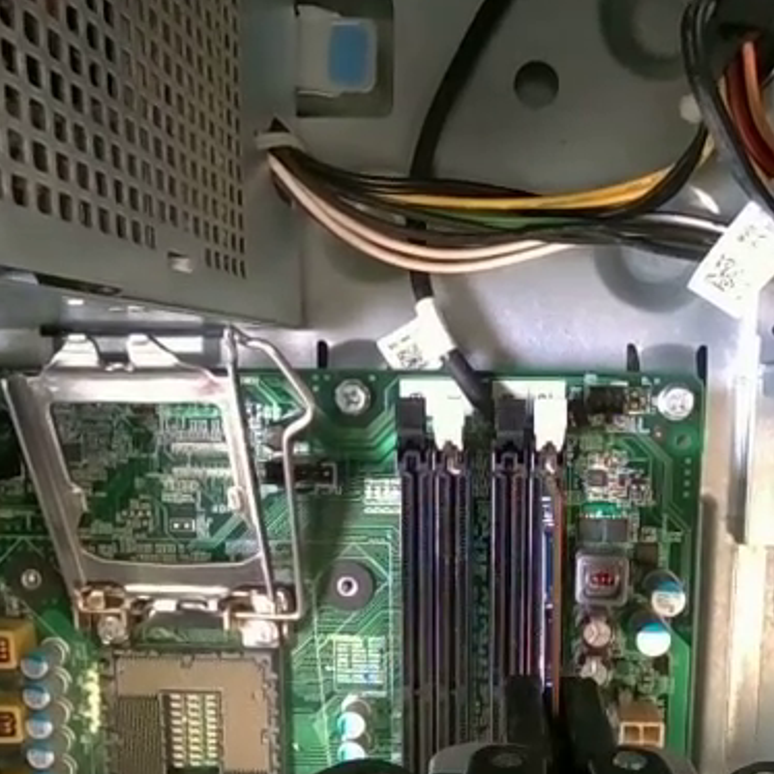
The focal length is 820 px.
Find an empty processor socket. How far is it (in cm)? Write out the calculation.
Pixel: (193, 729)
Edge pixels: (111, 734), (274, 729)
Size in pixels = √((274 − 111)² + (734 − 729)²) = 163 px
Physical size ≈ 3.9 cm
Depth = focal length × physical size ÷ size in pixels = 820 × 3.9 ÷ 163 = 19.6 cm
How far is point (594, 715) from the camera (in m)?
0.147
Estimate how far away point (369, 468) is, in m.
0.185
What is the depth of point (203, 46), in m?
0.130
